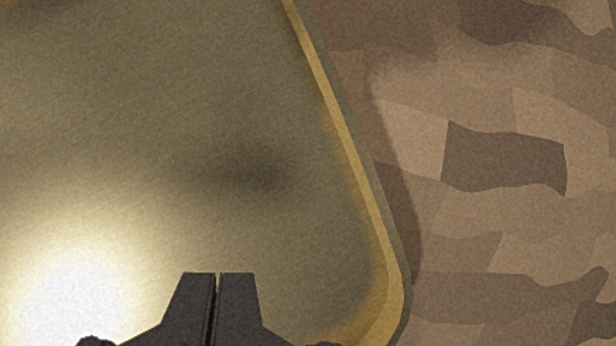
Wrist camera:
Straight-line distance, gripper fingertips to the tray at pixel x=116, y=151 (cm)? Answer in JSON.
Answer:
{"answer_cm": 11.3}
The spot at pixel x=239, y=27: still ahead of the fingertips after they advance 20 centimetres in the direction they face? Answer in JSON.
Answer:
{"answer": false}
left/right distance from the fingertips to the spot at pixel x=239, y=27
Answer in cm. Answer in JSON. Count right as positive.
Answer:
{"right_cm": 0.1}
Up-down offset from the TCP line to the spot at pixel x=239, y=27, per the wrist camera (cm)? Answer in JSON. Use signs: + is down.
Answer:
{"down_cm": -6.2}
